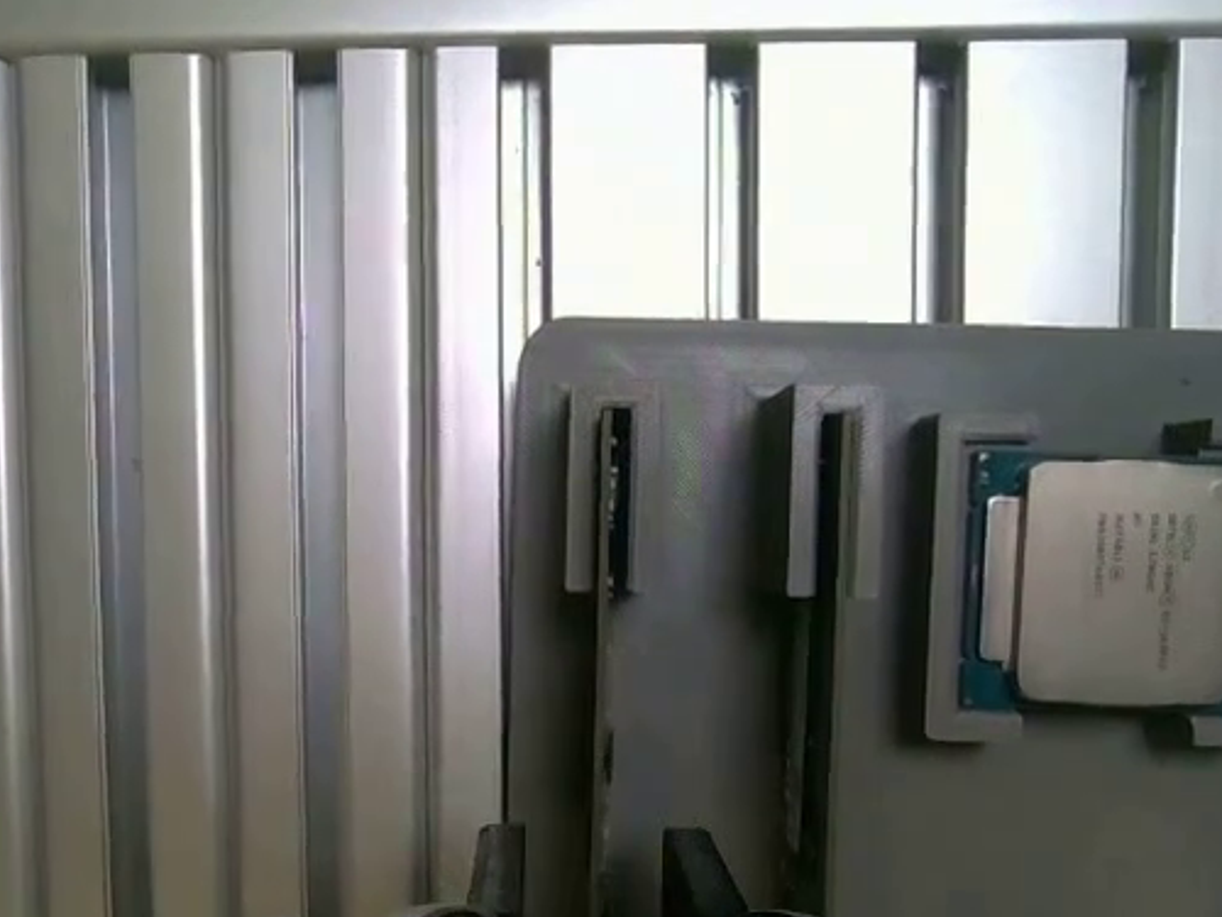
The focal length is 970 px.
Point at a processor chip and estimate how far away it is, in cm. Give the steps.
Location: (1132, 541)
Opposite edges: (1122, 704), (1137, 460)
Span in pixels = sqrt((1137 - 1122)^2 + (704 - 460)^2) = 244 px
True span: about 4.2 cm
Distance from the camera = focal length * true span / span in pixels = 970 * 4.2 / 244 = 16.7 cm
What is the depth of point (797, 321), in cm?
17.9
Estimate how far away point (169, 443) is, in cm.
18.9
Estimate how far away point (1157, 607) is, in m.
0.164
